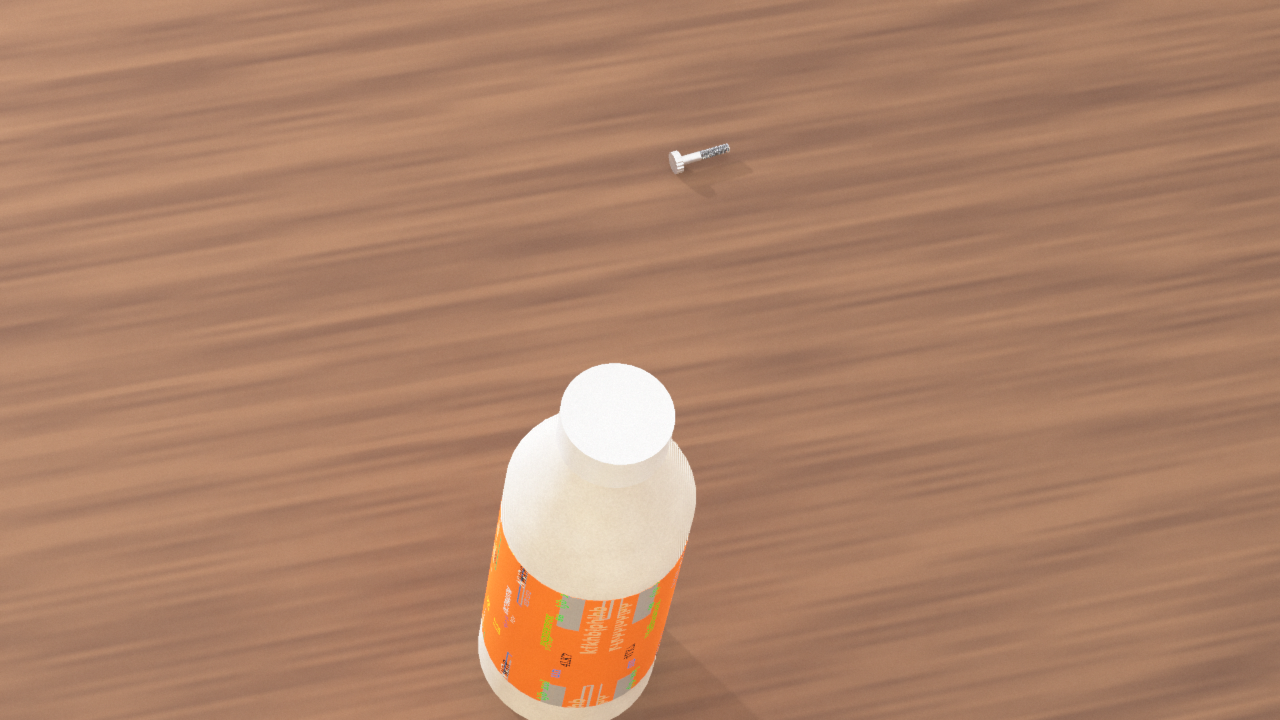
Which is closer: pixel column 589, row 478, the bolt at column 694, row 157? Pixel column 589, row 478
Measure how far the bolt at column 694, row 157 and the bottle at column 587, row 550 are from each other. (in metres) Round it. ~0.22 m
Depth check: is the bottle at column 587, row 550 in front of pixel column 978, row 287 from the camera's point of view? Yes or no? Yes
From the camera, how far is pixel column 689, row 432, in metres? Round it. ~1.13 m
